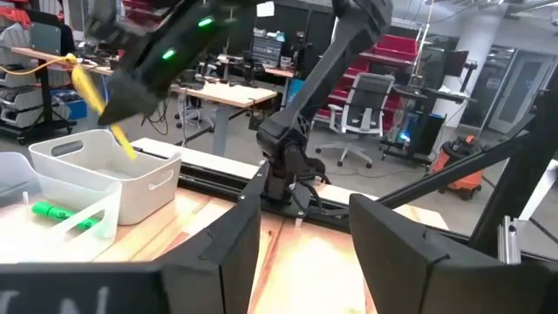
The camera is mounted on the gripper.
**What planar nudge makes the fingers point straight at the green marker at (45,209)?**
340 millimetres to the left / 144 millimetres down.

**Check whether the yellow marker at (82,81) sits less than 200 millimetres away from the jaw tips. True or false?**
False.

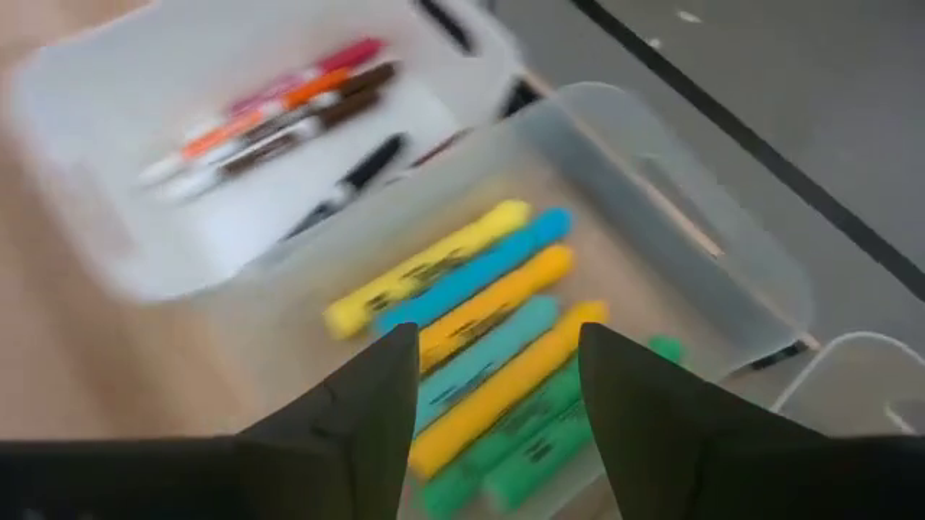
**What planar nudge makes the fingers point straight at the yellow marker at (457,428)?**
11 millimetres to the left / 86 millimetres down.

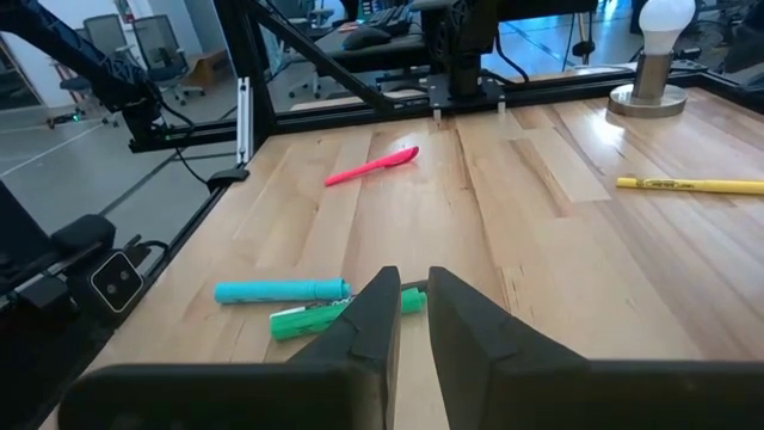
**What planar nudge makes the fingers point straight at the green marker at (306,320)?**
67 millimetres to the left / 122 millimetres down.

